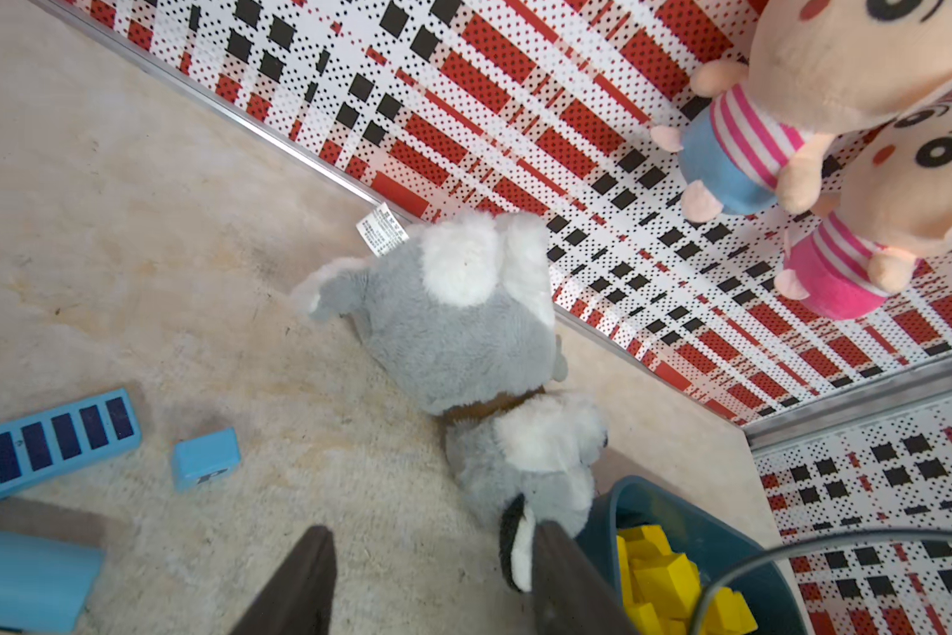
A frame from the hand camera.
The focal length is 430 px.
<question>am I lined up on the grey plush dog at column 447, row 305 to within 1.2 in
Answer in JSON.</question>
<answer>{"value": false}</answer>
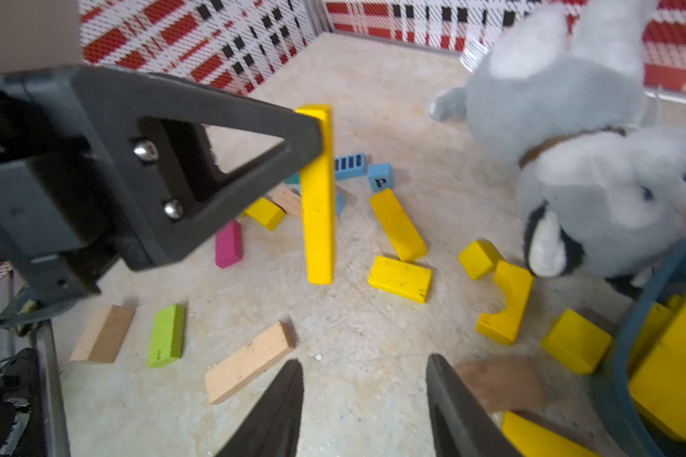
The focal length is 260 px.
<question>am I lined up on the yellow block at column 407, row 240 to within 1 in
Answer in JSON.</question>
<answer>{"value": false}</answer>
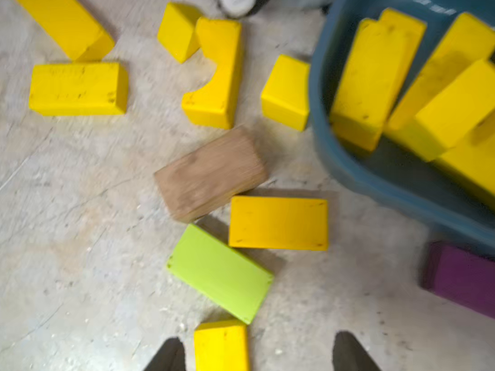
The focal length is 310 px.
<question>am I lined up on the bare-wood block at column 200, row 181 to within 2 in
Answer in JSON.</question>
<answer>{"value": true}</answer>
